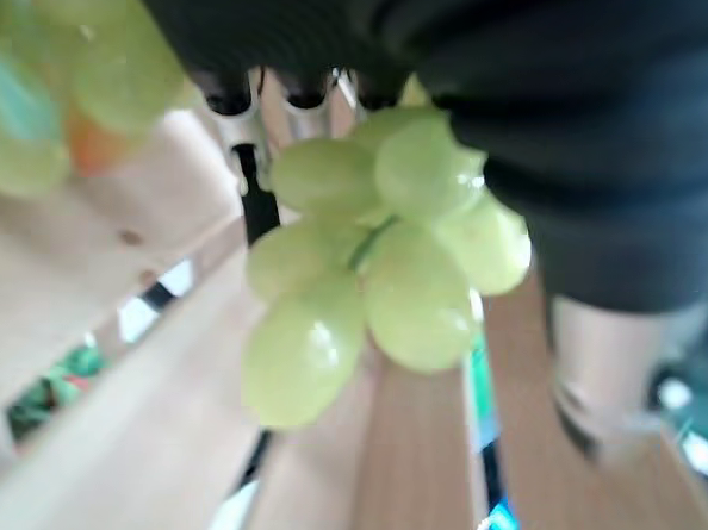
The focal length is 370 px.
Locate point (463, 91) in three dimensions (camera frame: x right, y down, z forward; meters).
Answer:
(0.016, -0.025, 0.055)

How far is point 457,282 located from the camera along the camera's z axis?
9.0 centimetres

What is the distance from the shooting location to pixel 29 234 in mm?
136

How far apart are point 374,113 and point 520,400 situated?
0.089 m

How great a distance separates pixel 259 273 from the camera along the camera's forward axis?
104 mm

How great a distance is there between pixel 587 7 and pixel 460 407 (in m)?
0.104

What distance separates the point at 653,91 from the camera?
0.137 feet

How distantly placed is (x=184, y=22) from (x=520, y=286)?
0.332 feet

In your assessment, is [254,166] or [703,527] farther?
[254,166]

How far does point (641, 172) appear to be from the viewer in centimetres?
4.7

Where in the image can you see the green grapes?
[367, 261]

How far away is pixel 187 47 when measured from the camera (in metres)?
0.073

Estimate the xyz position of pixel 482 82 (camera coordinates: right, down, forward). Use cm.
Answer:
(1.7, -2.4, 5.1)

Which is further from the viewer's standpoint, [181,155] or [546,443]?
[181,155]

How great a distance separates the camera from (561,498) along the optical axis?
88mm

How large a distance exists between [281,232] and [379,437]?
3.03 inches

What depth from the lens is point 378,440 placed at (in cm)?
12.4

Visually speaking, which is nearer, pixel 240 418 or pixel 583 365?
pixel 583 365
